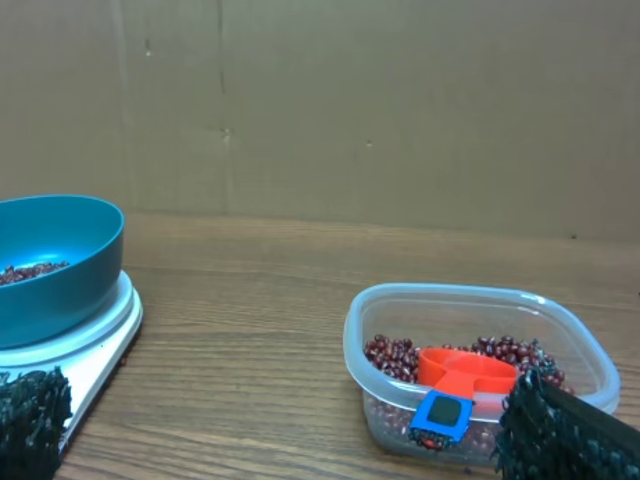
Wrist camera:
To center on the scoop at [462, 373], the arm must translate right.
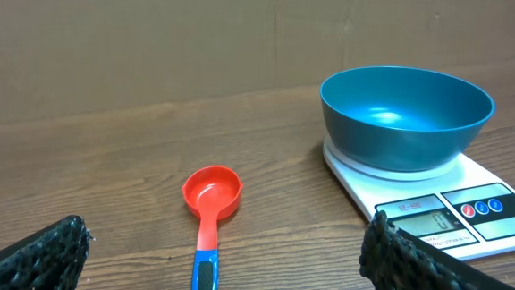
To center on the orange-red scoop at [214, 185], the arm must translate left.
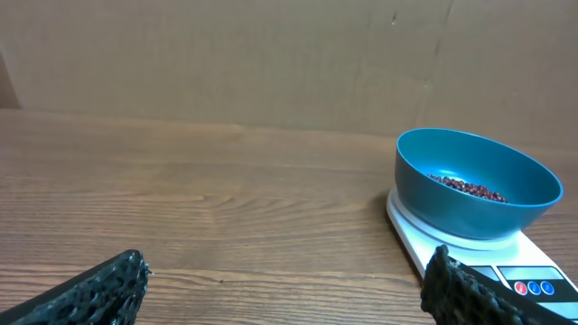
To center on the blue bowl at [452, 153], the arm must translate right.
